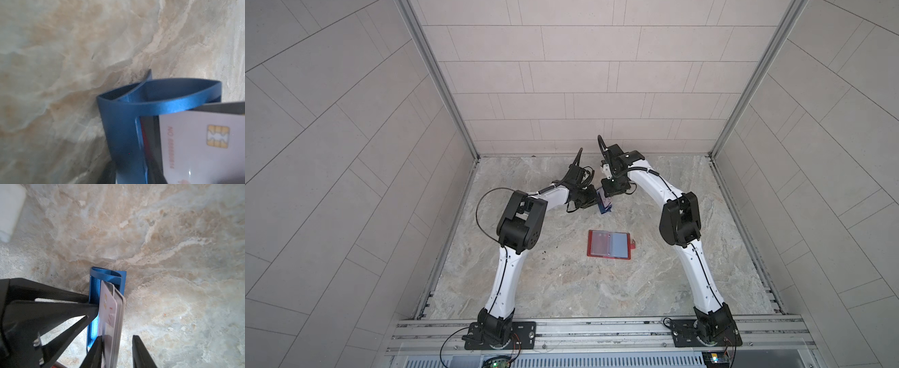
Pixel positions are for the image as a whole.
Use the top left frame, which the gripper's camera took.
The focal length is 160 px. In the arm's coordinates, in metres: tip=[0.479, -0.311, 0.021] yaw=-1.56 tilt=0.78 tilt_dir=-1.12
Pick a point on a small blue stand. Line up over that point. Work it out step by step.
Small blue stand: pixel (127, 123)
Going straight down, the gripper lands at: (129, 168)
Offset right in the picture ≈ -0.012 m
Offset up in the picture ≈ 0.033 m
Picture right, in the arm's axes = (cos(yaw), sin(yaw)) = (cos(-1.56), sin(-1.56)) = (0.011, -1.000)
Picture up, in the arm's axes = (-sin(yaw), cos(yaw)) = (1.000, 0.011)
Move = offset right × picture right + offset up × picture up = -0.012 × (0.011, -1.000) + 0.033 × (1.000, 0.011) = (0.033, 0.012) m
New position = tip + move = (0.479, -0.311) + (0.033, 0.012) = (0.512, -0.299) m
Distance to move = √(0.033² + 0.012²) = 0.035 m
Lined up to begin with (within 0.02 m)? 0.035 ≥ 0.02, so no
